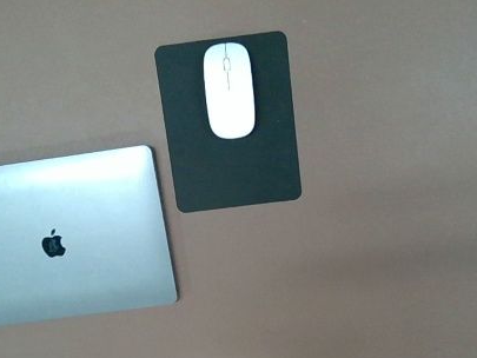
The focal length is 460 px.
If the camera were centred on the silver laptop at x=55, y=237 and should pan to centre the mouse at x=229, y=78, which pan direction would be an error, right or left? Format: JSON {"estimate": "left"}
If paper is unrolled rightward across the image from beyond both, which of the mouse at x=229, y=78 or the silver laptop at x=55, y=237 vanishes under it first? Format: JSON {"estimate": "the silver laptop"}
